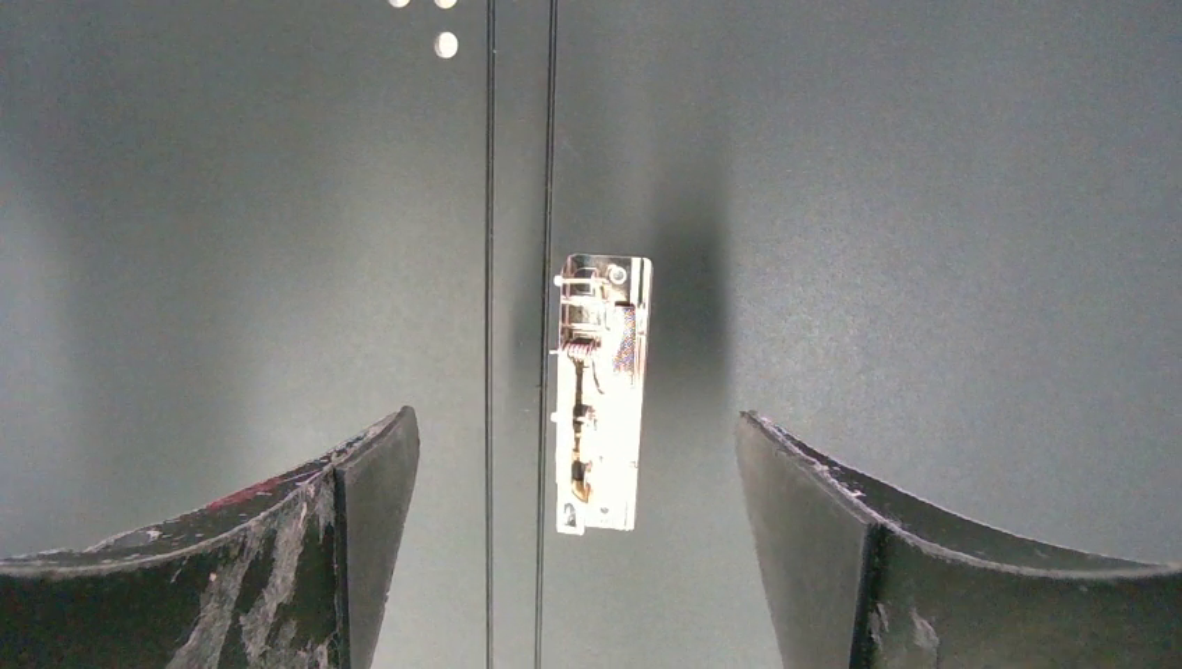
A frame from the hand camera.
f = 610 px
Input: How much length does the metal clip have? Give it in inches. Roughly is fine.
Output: 4 inches
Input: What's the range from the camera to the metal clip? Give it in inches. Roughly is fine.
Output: 8 inches
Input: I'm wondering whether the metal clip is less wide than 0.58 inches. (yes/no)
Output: no
